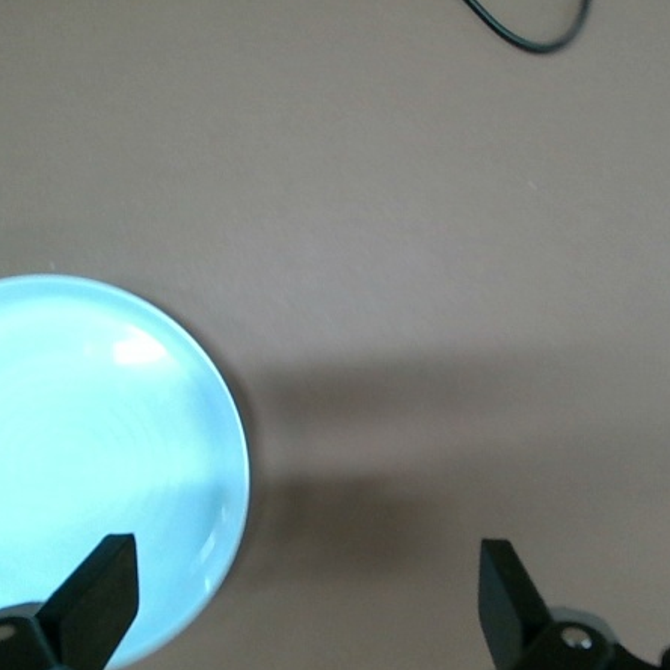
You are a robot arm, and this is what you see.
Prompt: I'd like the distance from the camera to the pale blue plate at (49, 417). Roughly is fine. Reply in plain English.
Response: Roughly 280 millimeters from the viewpoint.

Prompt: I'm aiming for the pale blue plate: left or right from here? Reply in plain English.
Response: Confirmed: left.

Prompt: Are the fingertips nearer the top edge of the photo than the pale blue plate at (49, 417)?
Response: No.

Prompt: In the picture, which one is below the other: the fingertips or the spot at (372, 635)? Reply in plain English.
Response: The spot at (372, 635) appears below the fingertips in the picture.

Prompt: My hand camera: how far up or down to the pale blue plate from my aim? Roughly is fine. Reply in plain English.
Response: The pale blue plate is 9 millimeters up.

